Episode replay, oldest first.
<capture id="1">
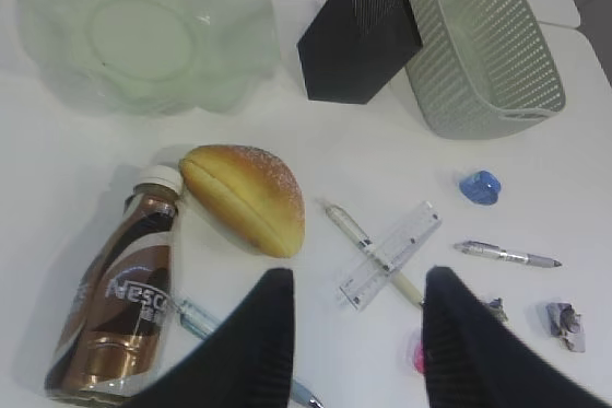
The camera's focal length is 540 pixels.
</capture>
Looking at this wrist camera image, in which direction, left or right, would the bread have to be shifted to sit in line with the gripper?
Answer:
right
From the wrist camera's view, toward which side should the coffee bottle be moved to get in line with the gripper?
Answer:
right
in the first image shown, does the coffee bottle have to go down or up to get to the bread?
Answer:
up
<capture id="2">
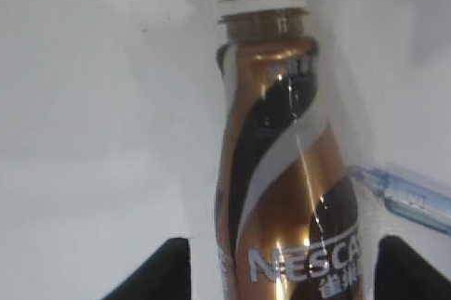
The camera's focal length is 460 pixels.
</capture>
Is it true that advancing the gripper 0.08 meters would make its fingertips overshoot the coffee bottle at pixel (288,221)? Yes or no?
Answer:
yes
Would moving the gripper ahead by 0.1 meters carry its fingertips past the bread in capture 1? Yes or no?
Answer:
no
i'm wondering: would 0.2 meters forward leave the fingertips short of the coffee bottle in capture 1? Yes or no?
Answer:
no
